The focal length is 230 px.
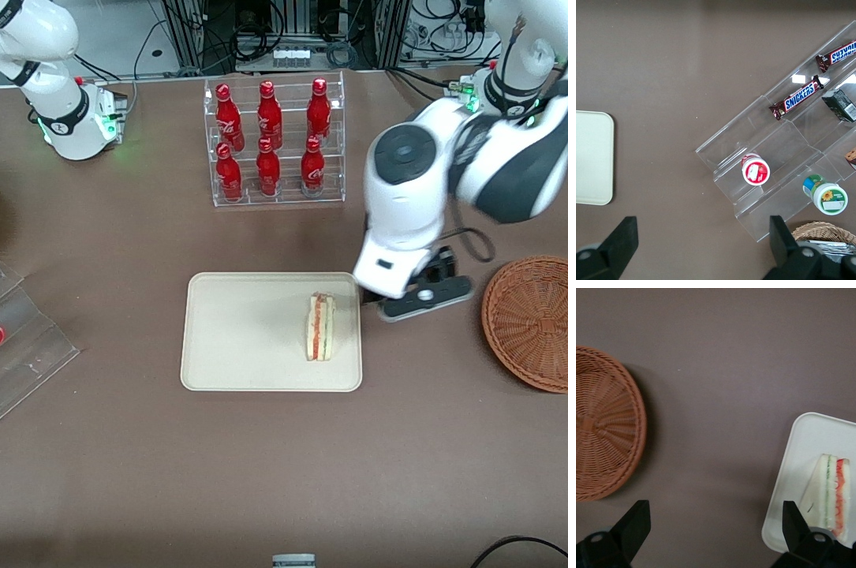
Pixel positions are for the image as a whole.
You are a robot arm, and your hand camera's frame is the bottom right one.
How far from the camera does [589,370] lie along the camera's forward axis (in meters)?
0.482

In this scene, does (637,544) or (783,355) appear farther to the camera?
(783,355)

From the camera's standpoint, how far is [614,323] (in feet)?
1.593

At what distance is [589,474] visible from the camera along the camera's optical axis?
0.491m

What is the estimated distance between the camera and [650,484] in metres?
0.472

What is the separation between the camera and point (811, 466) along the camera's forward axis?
395 mm

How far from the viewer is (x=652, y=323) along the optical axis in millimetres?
466

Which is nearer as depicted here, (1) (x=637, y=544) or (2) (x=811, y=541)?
(2) (x=811, y=541)

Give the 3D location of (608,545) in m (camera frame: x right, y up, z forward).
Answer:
(-0.047, -0.052, 0.103)

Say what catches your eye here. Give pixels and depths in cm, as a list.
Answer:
- sandwich [830, 489]: 33.7 cm

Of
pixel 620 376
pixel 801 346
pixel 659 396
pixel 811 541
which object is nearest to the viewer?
pixel 811 541

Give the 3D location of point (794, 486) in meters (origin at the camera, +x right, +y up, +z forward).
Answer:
(0.144, -0.106, 0.402)

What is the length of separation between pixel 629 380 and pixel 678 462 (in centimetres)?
17.7

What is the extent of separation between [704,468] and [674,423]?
10.7 cm

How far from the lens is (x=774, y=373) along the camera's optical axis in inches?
16.18

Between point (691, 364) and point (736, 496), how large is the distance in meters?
0.270

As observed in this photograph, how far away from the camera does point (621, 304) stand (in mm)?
482

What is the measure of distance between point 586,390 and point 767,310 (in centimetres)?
39.1
